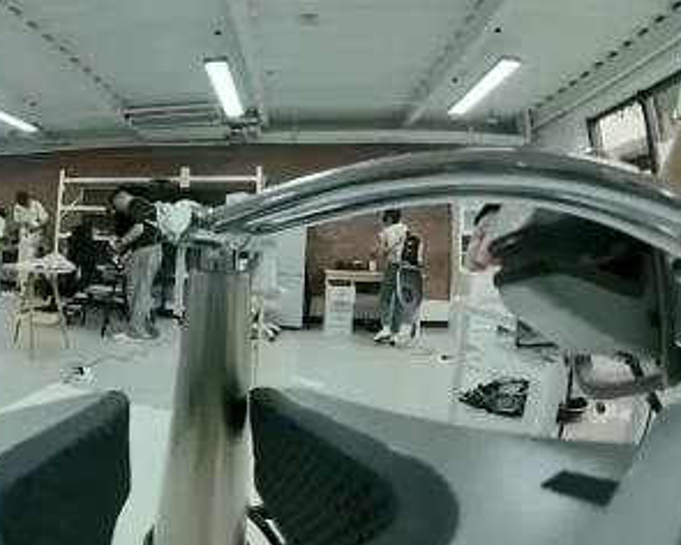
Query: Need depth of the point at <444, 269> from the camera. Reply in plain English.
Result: That's 16.6 feet.
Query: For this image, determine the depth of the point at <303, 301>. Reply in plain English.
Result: The depth is 14.6 feet.
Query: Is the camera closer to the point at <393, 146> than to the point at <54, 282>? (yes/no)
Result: no
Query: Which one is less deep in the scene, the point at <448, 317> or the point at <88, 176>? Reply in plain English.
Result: I'd say the point at <88, 176>.
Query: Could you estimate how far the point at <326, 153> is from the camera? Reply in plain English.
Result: The point at <326, 153> sits about 15.0 feet away.
